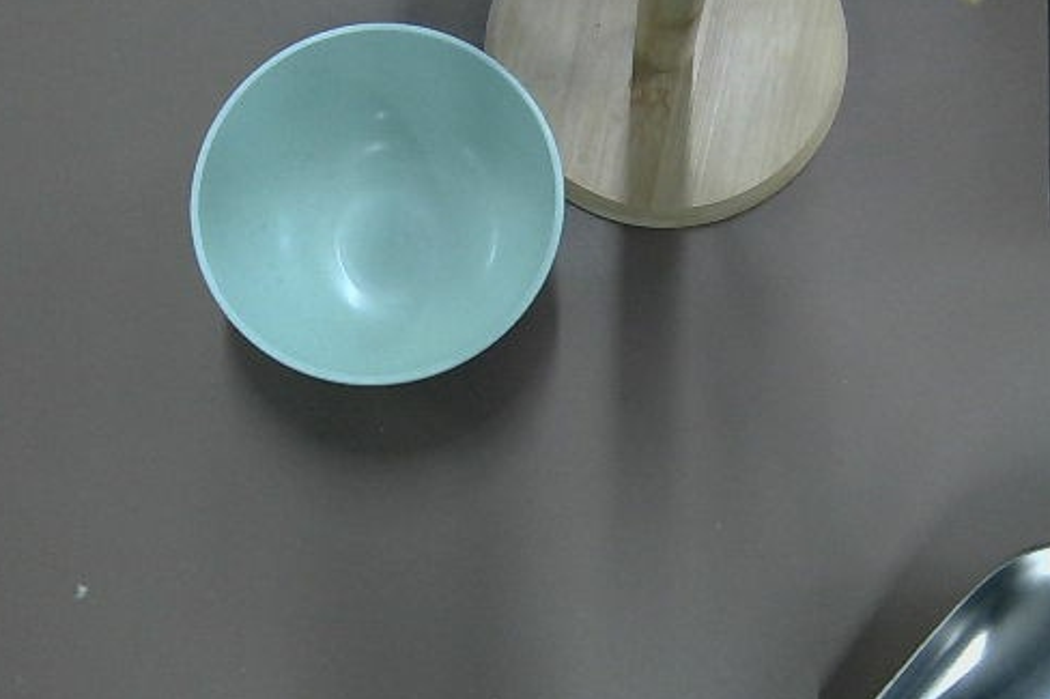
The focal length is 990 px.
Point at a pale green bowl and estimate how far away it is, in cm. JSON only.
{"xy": [379, 188], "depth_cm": 40.8}
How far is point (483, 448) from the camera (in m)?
0.402
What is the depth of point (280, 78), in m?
0.372
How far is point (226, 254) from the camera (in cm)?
36.7
